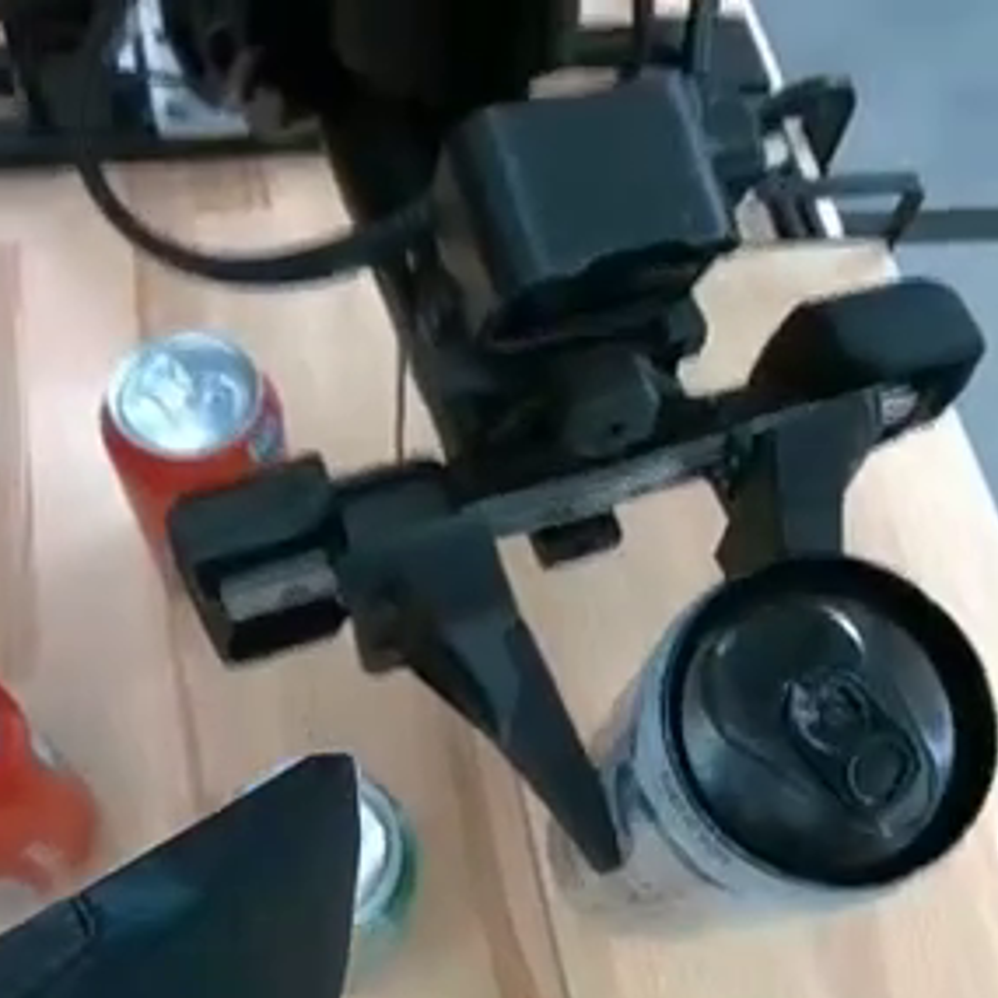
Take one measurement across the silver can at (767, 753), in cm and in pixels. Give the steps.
Actual span ≈ 5.2 cm
Endpoints: (742, 577), (790, 910)
Apparent span = √((790 - 742)² + (910 - 577)²) = 336 px
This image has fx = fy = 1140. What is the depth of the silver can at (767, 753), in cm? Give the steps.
Depth = focal length × actual span / apparent span = 1140 × 5.2 / 336 = 17.6 cm
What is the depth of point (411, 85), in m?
0.247
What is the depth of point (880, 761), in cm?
17.6
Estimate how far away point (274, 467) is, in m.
0.227
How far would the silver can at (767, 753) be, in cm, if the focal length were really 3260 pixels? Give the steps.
Depth = focal length × actual span / apparent span = 3260 × 5.2 / 336 = 50.5 cm
